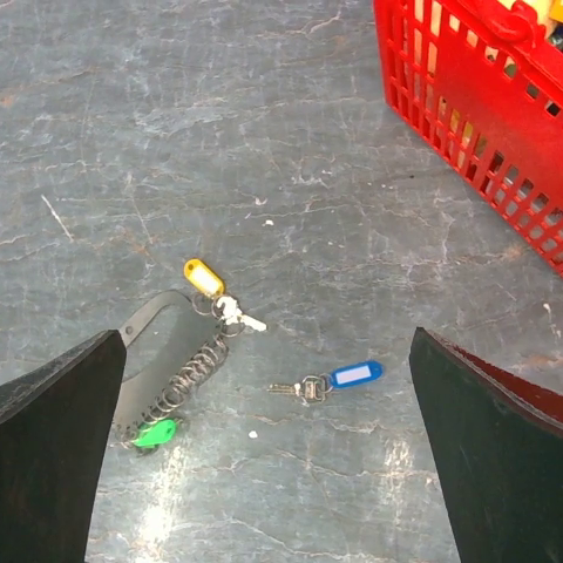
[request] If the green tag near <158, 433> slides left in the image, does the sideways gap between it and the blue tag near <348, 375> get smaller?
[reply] No.
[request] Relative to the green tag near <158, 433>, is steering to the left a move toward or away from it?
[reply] Toward.
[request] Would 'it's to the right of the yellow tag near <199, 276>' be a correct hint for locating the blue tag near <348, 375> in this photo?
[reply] Yes.
